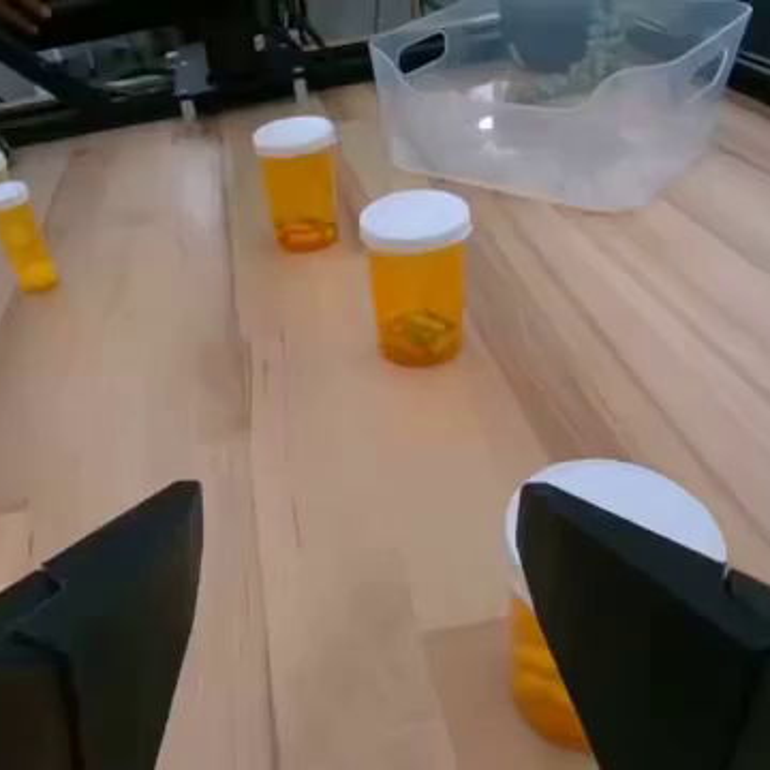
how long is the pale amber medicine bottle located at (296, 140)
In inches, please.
3
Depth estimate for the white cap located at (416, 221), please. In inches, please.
11
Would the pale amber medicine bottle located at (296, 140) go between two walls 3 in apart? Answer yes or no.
Yes.
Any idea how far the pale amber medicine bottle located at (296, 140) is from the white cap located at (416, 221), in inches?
5
